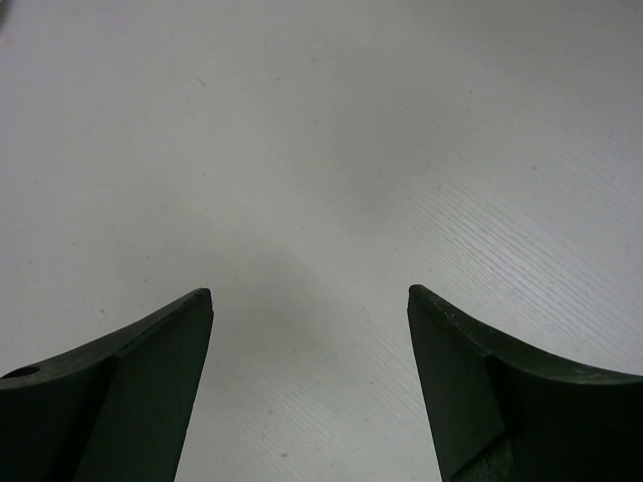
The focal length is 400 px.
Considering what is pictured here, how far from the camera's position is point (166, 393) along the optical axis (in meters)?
0.106

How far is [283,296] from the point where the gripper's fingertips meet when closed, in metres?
0.172

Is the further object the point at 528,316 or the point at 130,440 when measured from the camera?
the point at 528,316

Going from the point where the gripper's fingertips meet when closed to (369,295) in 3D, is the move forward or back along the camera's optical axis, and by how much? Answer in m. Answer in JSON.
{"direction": "forward", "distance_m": 0.158}

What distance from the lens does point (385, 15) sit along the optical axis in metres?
0.318

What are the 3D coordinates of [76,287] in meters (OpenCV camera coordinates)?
(-0.217, 0.039, 0.346)

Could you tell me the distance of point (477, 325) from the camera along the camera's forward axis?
0.334 ft

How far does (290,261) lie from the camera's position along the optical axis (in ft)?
1.044

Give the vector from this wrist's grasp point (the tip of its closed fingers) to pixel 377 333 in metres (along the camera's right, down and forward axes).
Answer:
(0.046, 0.050, 0.155)

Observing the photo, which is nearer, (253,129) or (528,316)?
(528,316)

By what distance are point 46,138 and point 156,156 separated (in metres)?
0.113

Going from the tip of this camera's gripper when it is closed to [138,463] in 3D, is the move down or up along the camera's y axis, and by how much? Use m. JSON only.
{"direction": "down", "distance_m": 0.031}

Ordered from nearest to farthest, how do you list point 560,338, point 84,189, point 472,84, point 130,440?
point 130,440
point 560,338
point 472,84
point 84,189

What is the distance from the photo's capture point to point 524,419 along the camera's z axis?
6.3 centimetres

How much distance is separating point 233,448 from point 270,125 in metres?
0.264

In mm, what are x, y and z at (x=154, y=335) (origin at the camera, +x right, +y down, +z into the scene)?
(-42, 23, 99)

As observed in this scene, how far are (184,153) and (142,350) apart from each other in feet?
0.910

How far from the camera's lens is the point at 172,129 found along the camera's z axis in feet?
1.120

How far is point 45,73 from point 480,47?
0.385 metres

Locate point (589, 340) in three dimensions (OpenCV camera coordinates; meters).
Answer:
(0.190, 0.070, 0.281)

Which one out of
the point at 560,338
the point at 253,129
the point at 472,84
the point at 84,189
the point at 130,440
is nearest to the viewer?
the point at 130,440

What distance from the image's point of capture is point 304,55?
0.327m

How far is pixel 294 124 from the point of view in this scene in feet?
1.065

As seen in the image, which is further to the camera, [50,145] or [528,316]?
[50,145]

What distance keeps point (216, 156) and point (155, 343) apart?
25.8cm

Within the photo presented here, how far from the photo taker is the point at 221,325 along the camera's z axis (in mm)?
324

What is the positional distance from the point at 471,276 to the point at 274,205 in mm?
163
